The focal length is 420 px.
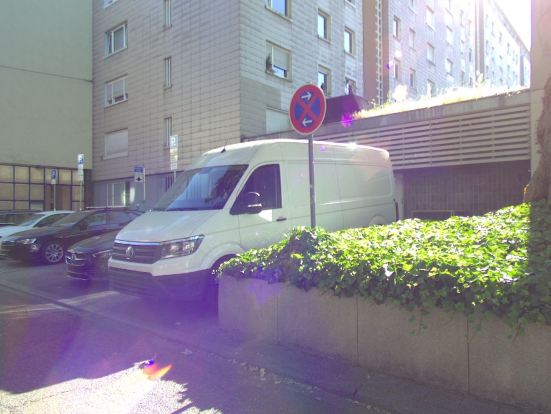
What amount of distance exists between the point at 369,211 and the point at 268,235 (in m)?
3.22

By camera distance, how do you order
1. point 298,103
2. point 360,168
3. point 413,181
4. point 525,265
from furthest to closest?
1. point 413,181
2. point 360,168
3. point 298,103
4. point 525,265

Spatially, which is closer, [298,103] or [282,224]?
[298,103]

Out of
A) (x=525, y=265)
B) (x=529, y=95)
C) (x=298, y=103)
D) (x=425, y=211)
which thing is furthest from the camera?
(x=425, y=211)

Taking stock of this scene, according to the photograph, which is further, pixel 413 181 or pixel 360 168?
pixel 413 181

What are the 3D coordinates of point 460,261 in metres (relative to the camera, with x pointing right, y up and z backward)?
(1.56, -0.45, -3.59)

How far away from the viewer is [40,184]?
22.5 m

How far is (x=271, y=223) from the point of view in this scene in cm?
663

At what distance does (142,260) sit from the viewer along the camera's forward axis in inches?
224

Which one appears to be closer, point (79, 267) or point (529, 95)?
point (79, 267)

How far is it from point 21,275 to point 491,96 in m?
12.3

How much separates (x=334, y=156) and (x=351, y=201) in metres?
0.96

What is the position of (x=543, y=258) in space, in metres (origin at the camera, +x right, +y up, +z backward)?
(2.29, -0.42, -3.65)

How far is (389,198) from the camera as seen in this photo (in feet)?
32.0

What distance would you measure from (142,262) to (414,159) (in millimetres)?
9070

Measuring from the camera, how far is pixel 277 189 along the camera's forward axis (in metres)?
7.11

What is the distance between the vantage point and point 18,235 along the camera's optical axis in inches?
453

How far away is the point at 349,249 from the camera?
15.4ft

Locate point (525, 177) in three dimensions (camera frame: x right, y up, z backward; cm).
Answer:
(661, 76, -1123)

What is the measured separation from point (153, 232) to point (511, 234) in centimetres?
429

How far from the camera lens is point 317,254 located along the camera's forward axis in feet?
15.3

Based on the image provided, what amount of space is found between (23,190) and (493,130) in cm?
2168

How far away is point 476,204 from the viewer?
12035mm
